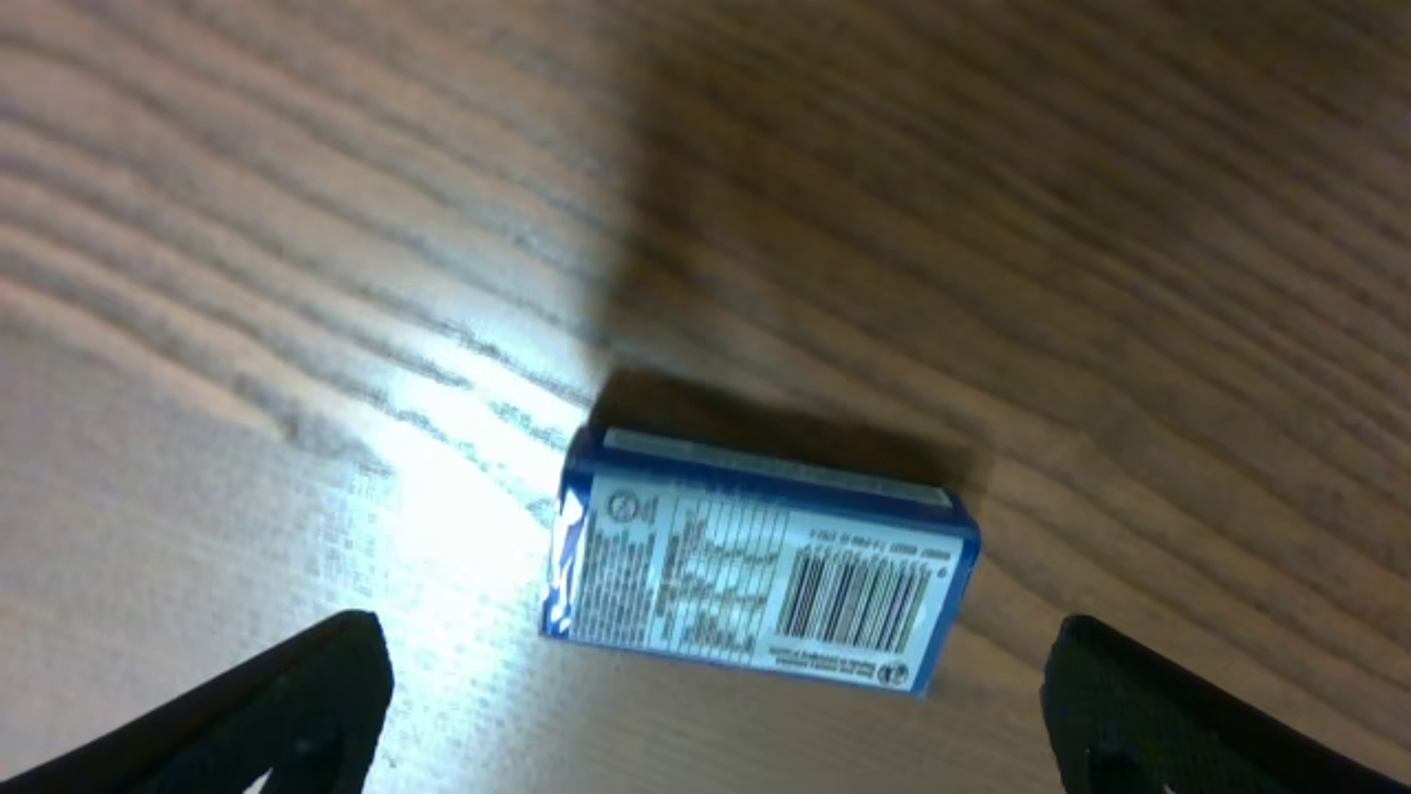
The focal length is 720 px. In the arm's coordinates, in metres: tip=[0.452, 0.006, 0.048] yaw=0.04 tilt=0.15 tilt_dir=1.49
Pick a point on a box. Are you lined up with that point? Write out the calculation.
Box: pixel (741, 561)
Going straight down, the gripper lands at: (703, 531)
Gap right in the image ≈ 0.007 m
Gap up in the image ≈ -0.006 m
Image right, in the arm's axes = (cos(yaw), sin(yaw)) = (cos(0.04), sin(0.04)) = (0.999, 0.040)
Image up, in the arm's axes = (-sin(yaw), cos(yaw)) = (-0.040, 0.999)
Move = gap right × image right + gap up × image up = 0.007 × (0.999, 0.040) + (-0.006) × (-0.040, 0.999) = (0.007, -0.006) m
Target = tip + move = (0.452, 0.006) + (0.007, -0.006) = (0.459, 0.000) m
Distance to move = √(0.007² + (-0.006)²) = 0.009 m
Lined up (within 0.02 m)? 0.009 < 0.02, so yes
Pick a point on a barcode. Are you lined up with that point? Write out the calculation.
Barcode: pixel (854, 594)
Going straight down, the gripper lands at: (703, 531)
Gap right in the image ≈ 0.027 m
Gap up in the image ≈ -0.013 m
Image right, in the arm's axes = (cos(yaw), sin(yaw)) = (cos(0.04), sin(0.04)) = (0.999, 0.040)
Image up, in the arm's axes = (-sin(yaw), cos(yaw)) = (-0.040, 0.999)
Move = gap right × image right + gap up × image up = 0.027 × (0.999, 0.040) + (-0.013) × (-0.040, 0.999) = (0.027, -0.012) m
Target = tip + move = (0.452, 0.006) + (0.027, -0.012) = (0.479, -0.006) m
Distance to move = √(0.027² + (-0.012)²) = 0.030 m
Lined up (within 0.02 m)? 0.030 ≥ 0.02, so no
